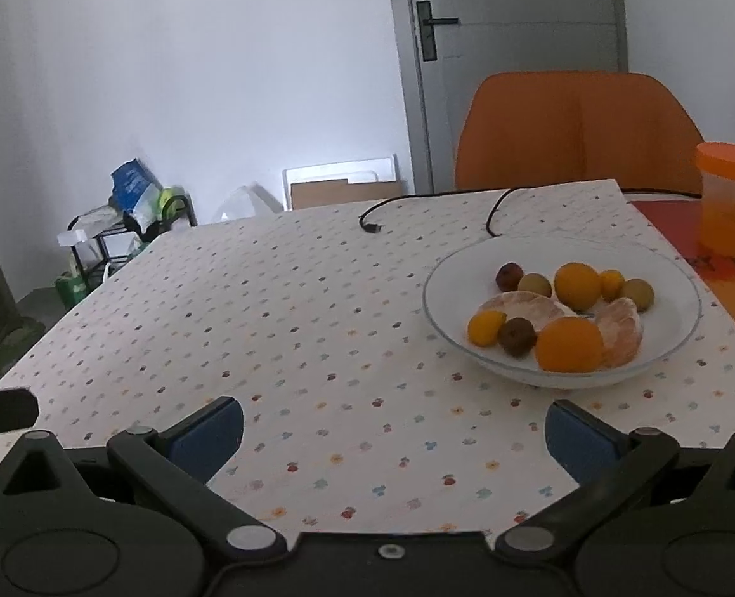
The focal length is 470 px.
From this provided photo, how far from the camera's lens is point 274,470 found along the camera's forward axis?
264mm

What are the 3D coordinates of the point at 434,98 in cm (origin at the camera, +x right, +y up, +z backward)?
(24.3, 74.9, -165.5)

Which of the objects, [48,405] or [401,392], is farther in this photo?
[48,405]

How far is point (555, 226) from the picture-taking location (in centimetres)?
50.4

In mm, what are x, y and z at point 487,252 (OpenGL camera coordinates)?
(104, 40, -400)

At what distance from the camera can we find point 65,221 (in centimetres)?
213.4

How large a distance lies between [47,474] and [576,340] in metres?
0.272

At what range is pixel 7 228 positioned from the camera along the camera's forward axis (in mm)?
2193

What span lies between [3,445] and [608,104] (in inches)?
38.70

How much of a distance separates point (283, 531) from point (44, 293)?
283.5cm

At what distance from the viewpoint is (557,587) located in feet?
0.150

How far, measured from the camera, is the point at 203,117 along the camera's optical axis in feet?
5.925

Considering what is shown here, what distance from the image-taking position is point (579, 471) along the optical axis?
0.334ft

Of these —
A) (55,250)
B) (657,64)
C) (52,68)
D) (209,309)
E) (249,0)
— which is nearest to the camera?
(209,309)

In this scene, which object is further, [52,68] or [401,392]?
[52,68]

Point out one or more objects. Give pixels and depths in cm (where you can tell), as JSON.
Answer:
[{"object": "worktop", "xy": [314, 326], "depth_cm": 40.2}, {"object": "black cable", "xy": [371, 228]}, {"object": "orange chair", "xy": [574, 129], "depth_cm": 75.9}]

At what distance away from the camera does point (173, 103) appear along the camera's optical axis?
1786 millimetres

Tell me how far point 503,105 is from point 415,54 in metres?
1.002
